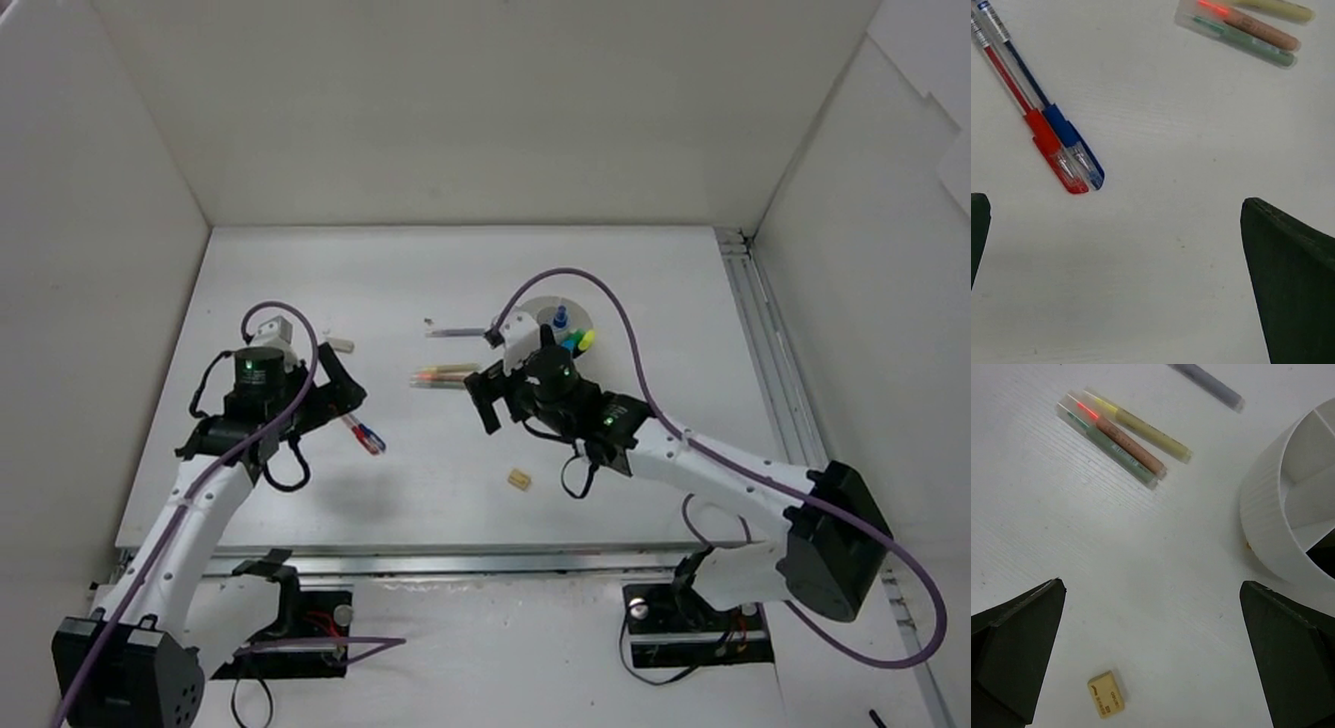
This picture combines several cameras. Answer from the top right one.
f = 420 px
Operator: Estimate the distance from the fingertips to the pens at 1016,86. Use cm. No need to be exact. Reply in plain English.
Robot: From the fingertips, the distance to the pens at 1016,86 comes to 14cm.
